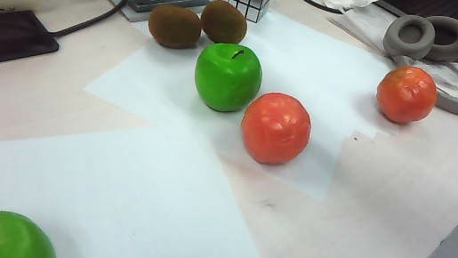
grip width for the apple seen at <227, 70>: 0.076 m
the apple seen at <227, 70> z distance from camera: 0.450 m
